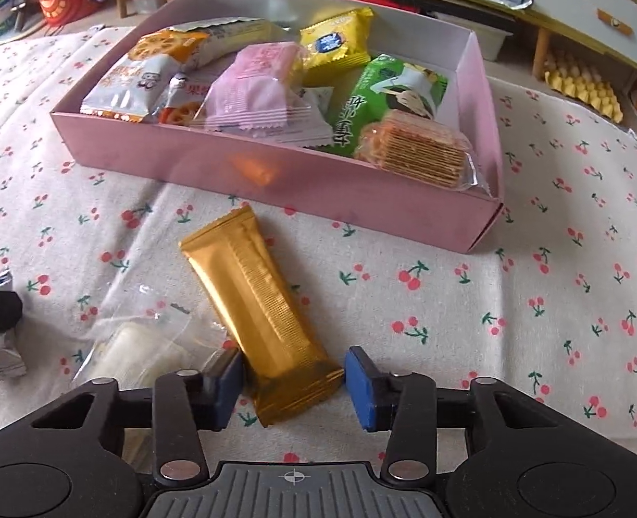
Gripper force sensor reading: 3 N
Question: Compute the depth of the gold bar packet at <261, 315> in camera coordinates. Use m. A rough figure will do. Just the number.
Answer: 0.16

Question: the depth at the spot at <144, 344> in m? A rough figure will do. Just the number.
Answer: 0.15

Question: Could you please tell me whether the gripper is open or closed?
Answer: The gripper is open.

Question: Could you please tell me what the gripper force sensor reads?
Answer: The gripper force sensor reads 3 N.

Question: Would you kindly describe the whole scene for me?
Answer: A black gripper with blue-tipped fingers is reaching over a pale cloth printed with red cherries. A gold wrapped bar lies in front of it, with a clear packet holding something pale to the left. Behind them is a pink box holding several colourful snack packets.

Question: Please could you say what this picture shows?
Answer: It shows a gripper near a gold wrapped bar on a cherry-print cloth, with a pink box of packaged snacks behind it.

